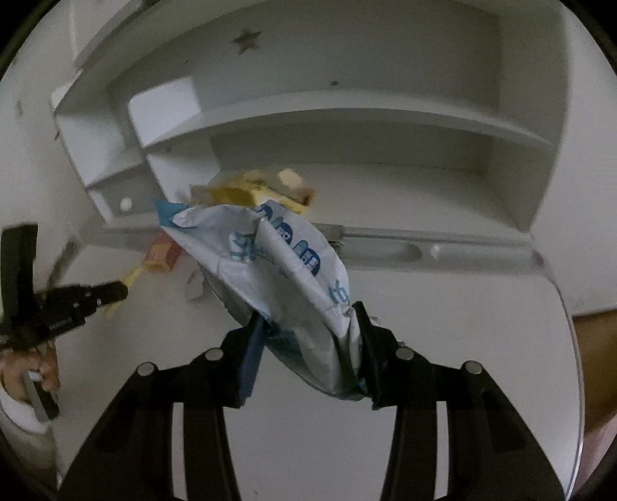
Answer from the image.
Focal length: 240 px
[request] which one closer to camera, the point at (304, 346) or the point at (359, 222)?
[reply] The point at (304, 346) is closer.
[request] Based on this photo, what's the distance between the point at (447, 121) and the point at (387, 344)?
[reply] It's about 0.196 meters.
[request] I'd like the distance from the camera to the point at (447, 121).
[reply] Estimated at 0.157 meters.
[request] Please tell me the depth of the point at (367, 416) as seen from the camera.
[reply] Maybe 0.134 meters.
[request] Work out whether the point at (483, 223) or the point at (396, 192) is the more distant one.
[reply] My answer is the point at (396, 192).
[request] Distance of the point at (387, 344) from the lens?
[reply] I'd say 0.081 meters.
[request] Can you estimate how far the point at (304, 346) is from the point at (367, 416)?
[reply] Roughly 0.100 meters.
